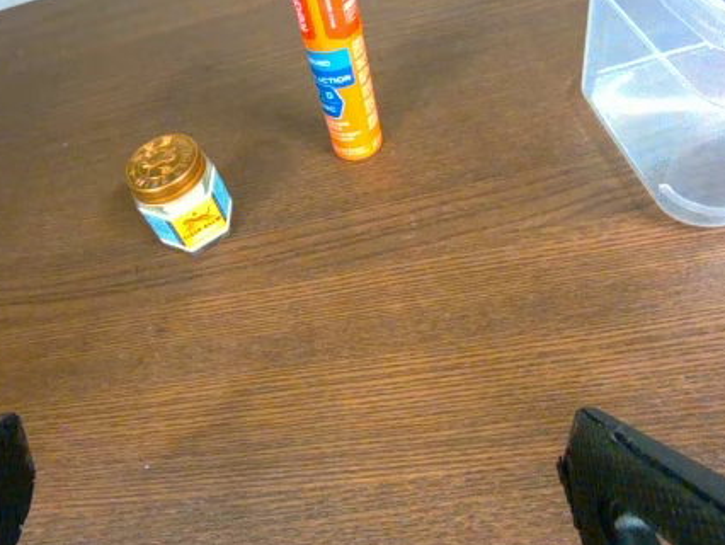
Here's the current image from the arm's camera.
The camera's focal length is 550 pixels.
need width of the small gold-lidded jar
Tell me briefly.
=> About 4.2 cm across.
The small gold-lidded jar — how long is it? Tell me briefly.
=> It measures roughly 5.9 cm.
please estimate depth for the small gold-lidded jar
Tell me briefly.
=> 26.1 cm from the camera.
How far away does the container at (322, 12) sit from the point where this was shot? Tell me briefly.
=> It's about 23.9 cm away.
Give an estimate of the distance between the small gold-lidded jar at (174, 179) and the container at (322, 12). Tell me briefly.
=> About 10.1 cm, straight-line.
